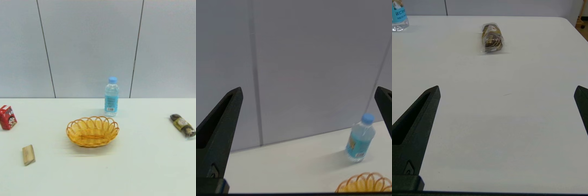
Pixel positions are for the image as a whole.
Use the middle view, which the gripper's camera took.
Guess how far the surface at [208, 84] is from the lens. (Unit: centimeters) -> It's 43.4 cm away.
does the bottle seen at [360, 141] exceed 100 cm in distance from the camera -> no
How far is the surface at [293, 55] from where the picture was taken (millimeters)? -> 456 mm, roughly.
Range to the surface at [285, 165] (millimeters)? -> That's 559 mm.
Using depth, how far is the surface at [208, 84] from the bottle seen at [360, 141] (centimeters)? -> Approximately 44.0 cm.
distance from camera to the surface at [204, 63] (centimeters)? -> Approximately 40.4 cm.
